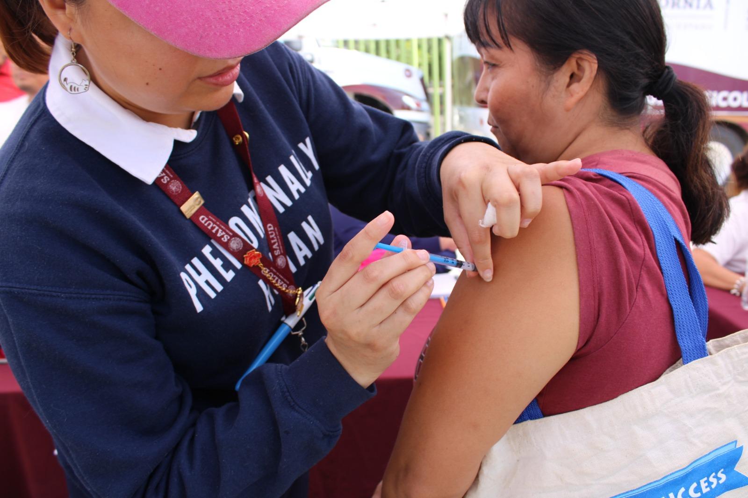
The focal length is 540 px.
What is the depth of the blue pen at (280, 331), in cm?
104.2
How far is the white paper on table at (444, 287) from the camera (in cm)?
261.9
